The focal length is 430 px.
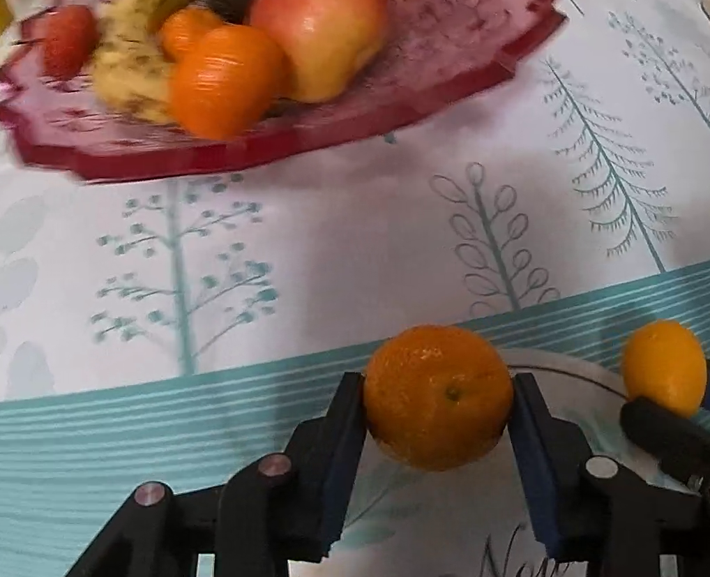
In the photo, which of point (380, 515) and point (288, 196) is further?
point (288, 196)

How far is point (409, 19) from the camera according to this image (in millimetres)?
200

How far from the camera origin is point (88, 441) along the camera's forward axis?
0.141 metres

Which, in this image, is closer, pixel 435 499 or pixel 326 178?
pixel 435 499

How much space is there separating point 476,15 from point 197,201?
0.508 feet

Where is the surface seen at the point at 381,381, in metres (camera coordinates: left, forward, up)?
(-0.006, 0.102, -0.023)

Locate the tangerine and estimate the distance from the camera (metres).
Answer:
(665, 367), 0.108 metres

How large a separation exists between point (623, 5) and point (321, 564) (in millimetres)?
427

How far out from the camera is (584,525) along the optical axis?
0.060m

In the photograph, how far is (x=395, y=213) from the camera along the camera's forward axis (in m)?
0.174

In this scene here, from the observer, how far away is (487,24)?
0.157m

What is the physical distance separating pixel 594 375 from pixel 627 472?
0.091 meters

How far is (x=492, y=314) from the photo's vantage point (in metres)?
0.157

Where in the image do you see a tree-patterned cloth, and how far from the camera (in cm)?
(503, 195), 17.6 cm

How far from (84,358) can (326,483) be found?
132 millimetres

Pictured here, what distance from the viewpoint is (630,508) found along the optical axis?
0.185ft

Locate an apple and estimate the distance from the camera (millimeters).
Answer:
[322, 20], 144 millimeters

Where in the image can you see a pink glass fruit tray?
(468,35)

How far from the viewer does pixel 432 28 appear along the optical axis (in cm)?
18.7

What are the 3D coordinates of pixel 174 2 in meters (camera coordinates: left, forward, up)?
(0.109, 0.185, 0.154)

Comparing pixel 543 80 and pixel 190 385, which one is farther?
pixel 543 80
